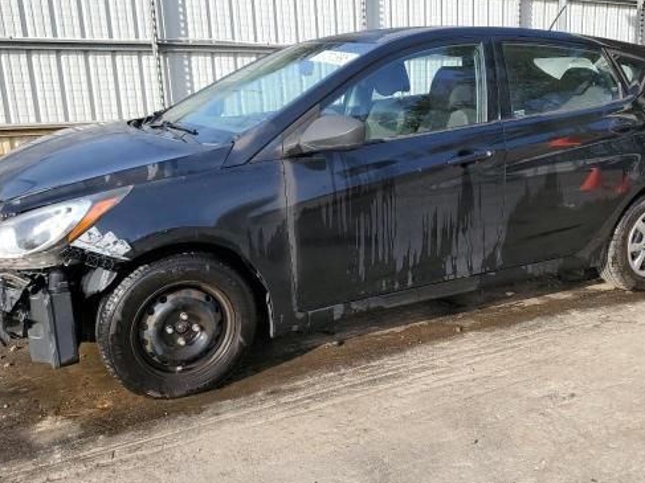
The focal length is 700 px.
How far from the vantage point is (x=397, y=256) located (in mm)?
3768

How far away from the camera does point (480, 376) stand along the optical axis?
3.64 metres

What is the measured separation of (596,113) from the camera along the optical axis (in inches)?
170

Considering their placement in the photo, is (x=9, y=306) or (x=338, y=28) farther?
(x=338, y=28)

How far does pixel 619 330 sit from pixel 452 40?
6.60 ft

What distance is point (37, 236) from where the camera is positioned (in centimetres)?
310

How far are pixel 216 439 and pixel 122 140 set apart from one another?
5.43 ft

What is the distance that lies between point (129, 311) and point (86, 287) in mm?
223

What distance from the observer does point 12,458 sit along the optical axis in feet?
9.98

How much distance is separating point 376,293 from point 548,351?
106cm

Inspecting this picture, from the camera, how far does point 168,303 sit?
10.8 ft

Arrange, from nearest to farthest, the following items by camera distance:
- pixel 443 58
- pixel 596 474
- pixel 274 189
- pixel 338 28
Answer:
pixel 596 474
pixel 274 189
pixel 443 58
pixel 338 28

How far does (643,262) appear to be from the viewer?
4706 millimetres

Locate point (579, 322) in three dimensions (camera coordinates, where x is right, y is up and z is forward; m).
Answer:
(1.61, -0.51, 4.33)

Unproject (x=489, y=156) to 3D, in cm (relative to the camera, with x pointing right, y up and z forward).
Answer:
(94, 48, 390)

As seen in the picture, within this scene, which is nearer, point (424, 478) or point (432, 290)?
point (424, 478)

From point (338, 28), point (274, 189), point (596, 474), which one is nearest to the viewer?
point (596, 474)

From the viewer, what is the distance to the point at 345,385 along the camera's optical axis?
11.8ft

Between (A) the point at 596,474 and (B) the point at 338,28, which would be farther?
(B) the point at 338,28

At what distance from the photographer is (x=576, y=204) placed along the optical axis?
426 centimetres

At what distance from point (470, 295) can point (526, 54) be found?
5.51 feet

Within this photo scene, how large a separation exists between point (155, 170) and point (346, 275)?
1.11 m

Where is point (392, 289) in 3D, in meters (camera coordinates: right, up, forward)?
(0.39, -0.26, 3.81)
